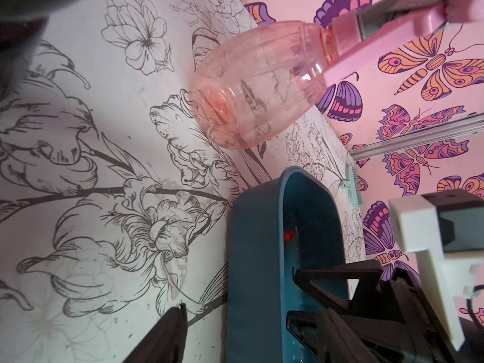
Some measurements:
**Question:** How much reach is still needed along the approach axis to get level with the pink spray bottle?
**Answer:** 0.12 m

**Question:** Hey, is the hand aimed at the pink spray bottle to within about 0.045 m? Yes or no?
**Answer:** No

